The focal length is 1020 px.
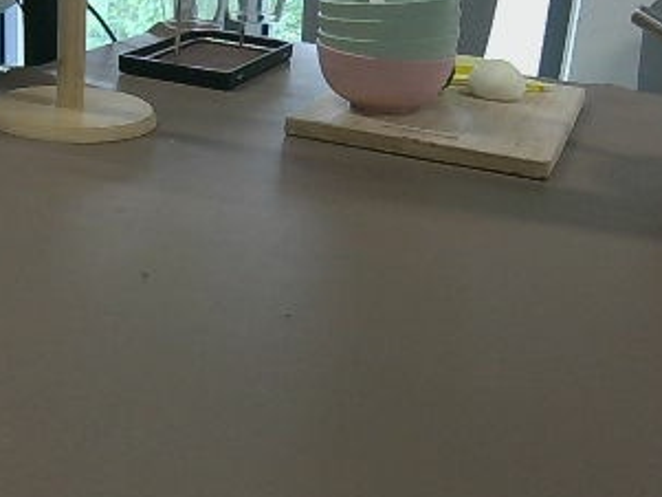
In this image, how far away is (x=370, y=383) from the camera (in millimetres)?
507

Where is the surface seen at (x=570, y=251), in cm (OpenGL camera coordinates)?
(16.4, -0.2, -70.8)

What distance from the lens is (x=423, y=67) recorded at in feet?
2.998

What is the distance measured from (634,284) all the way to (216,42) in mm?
683

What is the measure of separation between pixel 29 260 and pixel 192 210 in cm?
13.9

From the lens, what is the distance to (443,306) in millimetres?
602

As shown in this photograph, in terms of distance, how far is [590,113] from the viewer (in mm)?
1105

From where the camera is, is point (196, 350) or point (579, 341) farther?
point (579, 341)

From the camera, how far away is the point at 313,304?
58.8cm

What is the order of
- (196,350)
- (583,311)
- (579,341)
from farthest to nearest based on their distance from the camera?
(583,311) > (579,341) > (196,350)

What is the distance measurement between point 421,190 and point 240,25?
1.598ft

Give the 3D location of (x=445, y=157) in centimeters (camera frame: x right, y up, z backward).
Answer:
(9.8, 7.8, -87.5)

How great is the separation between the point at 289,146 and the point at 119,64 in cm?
28.4

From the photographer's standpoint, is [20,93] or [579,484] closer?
[579,484]

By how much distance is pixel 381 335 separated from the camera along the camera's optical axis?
0.560m

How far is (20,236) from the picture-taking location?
0.637 m

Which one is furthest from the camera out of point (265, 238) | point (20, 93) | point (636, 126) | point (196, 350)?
point (636, 126)

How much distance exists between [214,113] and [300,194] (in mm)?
234

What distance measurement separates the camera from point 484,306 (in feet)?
1.995

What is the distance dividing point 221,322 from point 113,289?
0.071 meters

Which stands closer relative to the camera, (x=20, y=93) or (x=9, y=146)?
(x=9, y=146)

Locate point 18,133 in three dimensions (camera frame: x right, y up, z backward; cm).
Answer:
(-25.7, 9.5, -83.2)

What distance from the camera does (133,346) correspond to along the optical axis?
518mm
